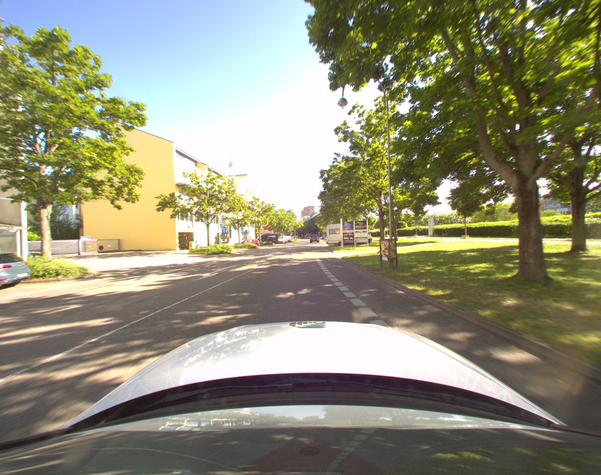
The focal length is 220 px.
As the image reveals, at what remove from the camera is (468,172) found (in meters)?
9.92

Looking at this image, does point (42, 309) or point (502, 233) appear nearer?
point (42, 309)

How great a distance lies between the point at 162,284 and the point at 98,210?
3336cm

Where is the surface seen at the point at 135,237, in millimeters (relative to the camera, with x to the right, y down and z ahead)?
(-23258, 212, 30850)

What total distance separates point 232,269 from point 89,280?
253 inches

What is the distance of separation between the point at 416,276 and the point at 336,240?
21.1 metres

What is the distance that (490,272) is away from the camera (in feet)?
24.1

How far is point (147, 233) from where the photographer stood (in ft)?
100

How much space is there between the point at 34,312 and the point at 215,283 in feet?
13.9

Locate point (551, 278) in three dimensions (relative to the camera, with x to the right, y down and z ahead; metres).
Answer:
(6.29, 1.07, 5.74)

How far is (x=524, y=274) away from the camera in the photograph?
5980mm

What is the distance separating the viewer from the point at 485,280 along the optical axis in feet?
21.0

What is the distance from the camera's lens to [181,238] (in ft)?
112

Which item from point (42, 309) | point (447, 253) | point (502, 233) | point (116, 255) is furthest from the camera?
point (502, 233)

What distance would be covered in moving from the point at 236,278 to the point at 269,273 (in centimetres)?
143

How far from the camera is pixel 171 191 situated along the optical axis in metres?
30.1

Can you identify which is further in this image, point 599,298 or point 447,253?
point 447,253

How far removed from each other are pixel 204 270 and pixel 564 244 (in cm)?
2371

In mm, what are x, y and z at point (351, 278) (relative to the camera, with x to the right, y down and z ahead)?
(1675, 1517, 8092)

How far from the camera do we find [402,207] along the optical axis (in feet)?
52.7

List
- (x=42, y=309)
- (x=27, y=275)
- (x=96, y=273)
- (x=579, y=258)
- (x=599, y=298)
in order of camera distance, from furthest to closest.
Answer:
(x=96, y=273)
(x=579, y=258)
(x=27, y=275)
(x=42, y=309)
(x=599, y=298)

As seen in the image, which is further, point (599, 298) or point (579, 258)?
point (579, 258)

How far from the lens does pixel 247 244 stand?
115 feet
